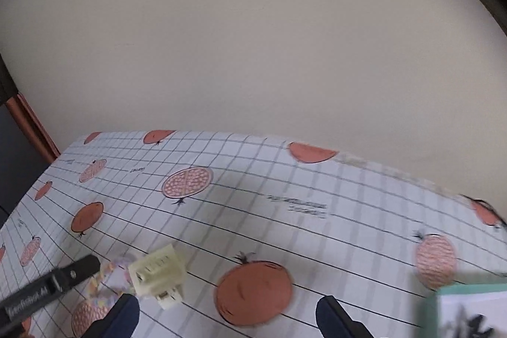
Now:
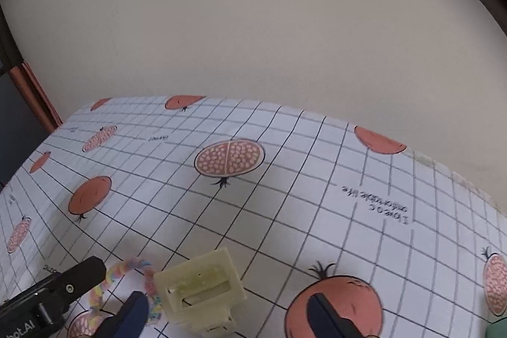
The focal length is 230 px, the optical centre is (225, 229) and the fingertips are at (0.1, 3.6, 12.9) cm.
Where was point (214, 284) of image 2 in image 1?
[166, 270]
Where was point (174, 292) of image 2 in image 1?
[140, 274]
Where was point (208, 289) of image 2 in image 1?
[162, 274]
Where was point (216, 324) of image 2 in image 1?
[168, 296]
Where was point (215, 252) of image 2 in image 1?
[164, 248]
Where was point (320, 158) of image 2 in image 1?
[254, 175]
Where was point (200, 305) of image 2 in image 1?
[157, 285]
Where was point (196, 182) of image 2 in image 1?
[162, 203]
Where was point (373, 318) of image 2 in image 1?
[284, 291]
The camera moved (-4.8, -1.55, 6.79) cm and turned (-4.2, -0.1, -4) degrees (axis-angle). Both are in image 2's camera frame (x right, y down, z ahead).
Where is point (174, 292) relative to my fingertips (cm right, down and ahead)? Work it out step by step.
Match in image 1: (140, 274)
Lens distortion: small
With the camera's turn undone = (140, 274) rotated by (4.2, 0.1, 4) degrees = (139, 251)
Disparity in y = 251 - 292 = -41 px
Pixels from centre = 251 - 229 = 22 px
Depth = (focal length × move down - pixels from centre × move ahead) / disparity = (230 × (-1.55) - 22 × 6.79) / (-41) = (-356.5 - 149.38) / (-41) = -505.88 / (-41) = 12.3 cm
Right of the camera ≈ -2.9 cm
Down from the camera ≈ 3.5 cm
Offset = (right, down, depth) - fingertips = (-2.9, 3.5, 12.3) - (0.1, 3.6, 12.9) = (-3.0, -0.1, -0.6) cm
Is that point where the fingertips would close? maybe
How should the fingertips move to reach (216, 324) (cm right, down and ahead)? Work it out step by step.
Match in image 1: (168, 296)
Lens distortion: too large to triangulate
Depth by eye ≈ 12.1 cm
Right of the camera ≈ -0.5 cm
Down from the camera ≈ 5.3 cm
Offset = (right, down, depth) - fingertips = (-0.5, 5.3, 12.1) - (0.1, 3.6, 12.9) = (-0.6, 1.7, -0.8) cm
Is that point where the fingertips would close? maybe
